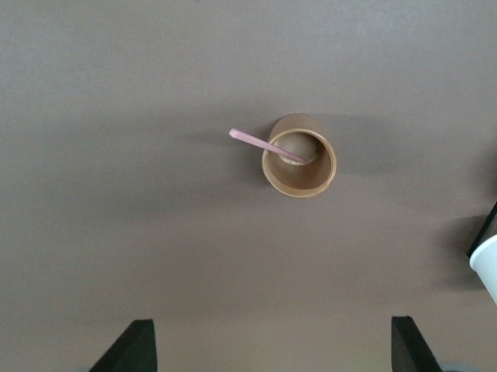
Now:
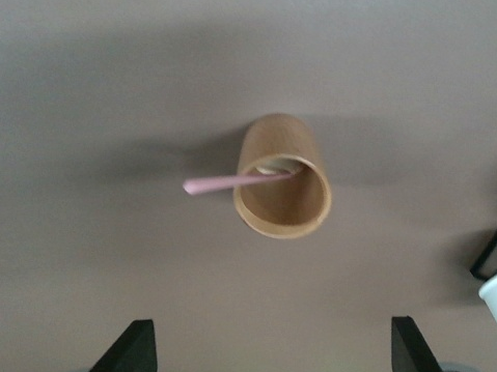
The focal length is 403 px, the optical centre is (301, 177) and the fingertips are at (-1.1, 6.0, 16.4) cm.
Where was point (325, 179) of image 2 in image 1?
[332, 148]
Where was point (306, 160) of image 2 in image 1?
[317, 132]
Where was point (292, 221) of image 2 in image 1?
[307, 187]
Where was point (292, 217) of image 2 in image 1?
[307, 185]
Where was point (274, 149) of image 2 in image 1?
[294, 127]
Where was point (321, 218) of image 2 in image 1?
[329, 180]
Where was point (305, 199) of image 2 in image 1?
[318, 172]
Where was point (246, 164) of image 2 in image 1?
[272, 137]
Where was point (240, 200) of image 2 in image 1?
[267, 165]
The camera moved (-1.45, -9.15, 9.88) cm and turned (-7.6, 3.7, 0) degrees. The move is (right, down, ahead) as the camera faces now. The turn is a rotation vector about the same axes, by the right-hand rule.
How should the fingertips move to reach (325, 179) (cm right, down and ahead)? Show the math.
Match in image 1: (332, 148)
Lens distortion: small
Corrected for the turn = (332, 148) rotated by (7.6, -3.7, 0) degrees = (306, 94)
Parallax in y = 94 - 179 = -85 px
Pixels from centre = 94 - 177 = -83 px
Depth = (focal length * move down - pixels from centre * move ahead) / parallax = (403 * (-9.15) - (-83) * 9.88) / (-85) = (-3687.45 - (-820.04)) / (-85) = -2867.41 / (-85) = 33.7 cm
Right of the camera = (x - centre x) * depth / focal length = (325 - 301) * 33.7 / 403 = 2.0 cm
Down from the camera = (y - centre y) * depth / focal length = (179 - 177) * 33.7 / 403 = 0.2 cm
Offset = (right, down, depth) - fingertips = (2.0, 0.2, 33.7) - (-1.1, 6.0, 16.4) = (3.1, -5.8, 17.3) cm
Would closing now pinch that exact spot? no
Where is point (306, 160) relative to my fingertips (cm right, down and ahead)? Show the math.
Match in image 1: (317, 132)
Lens distortion: small
Corrected for the turn = (317, 132) rotated by (7.6, -3.7, 0) degrees = (291, 77)
Parallax in y = 77 - 160 = -83 px
Pixels from centre = 77 - 177 = -100 px
Depth = (focal length * move down - pixels from centre * move ahead) / parallax = (403 * (-9.15) - (-100) * 9.88) / (-83) = (-3687.45 - (-988)) / (-83) = -2699.45 / (-83) = 32.5 cm
Right of the camera = (x - centre x) * depth / focal length = (306 - 301) * 32.5 / 403 = 0.4 cm
Down from the camera = (y - centre y) * depth / focal length = (160 - 177) * 32.5 / 403 = -1.4 cm
Offset = (right, down, depth) - fingertips = (0.4, -1.4, 32.5) - (-1.1, 6.0, 16.4) = (1.5, -7.4, 16.1) cm
Would closing now pinch that exact spot? no
